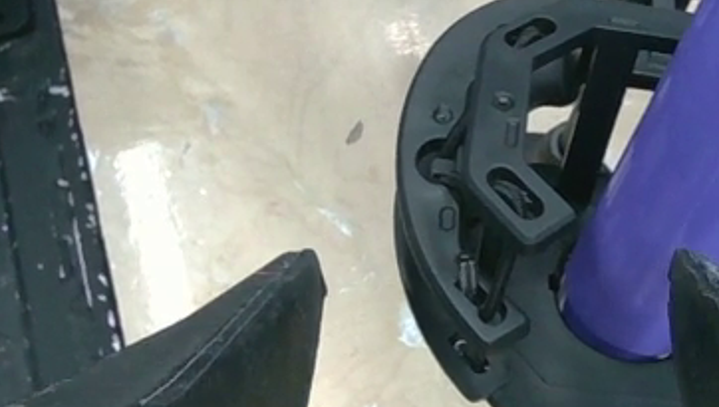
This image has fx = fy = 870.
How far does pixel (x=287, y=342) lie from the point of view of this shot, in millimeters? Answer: 128
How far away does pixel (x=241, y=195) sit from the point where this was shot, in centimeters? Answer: 47.8
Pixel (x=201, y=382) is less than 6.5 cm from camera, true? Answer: no
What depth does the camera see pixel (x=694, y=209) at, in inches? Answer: 5.6
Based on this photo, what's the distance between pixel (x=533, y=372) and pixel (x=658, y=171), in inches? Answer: 1.9
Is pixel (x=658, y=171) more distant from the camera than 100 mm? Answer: yes
